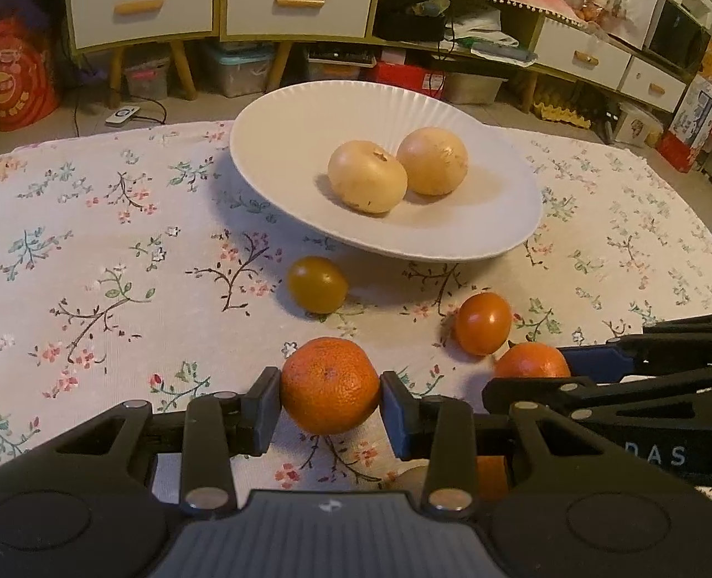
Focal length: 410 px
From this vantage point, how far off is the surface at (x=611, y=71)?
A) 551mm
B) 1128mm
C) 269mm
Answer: B
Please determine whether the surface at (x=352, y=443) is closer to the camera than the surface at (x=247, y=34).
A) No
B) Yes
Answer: B
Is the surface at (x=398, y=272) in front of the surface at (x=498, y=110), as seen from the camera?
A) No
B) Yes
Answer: B
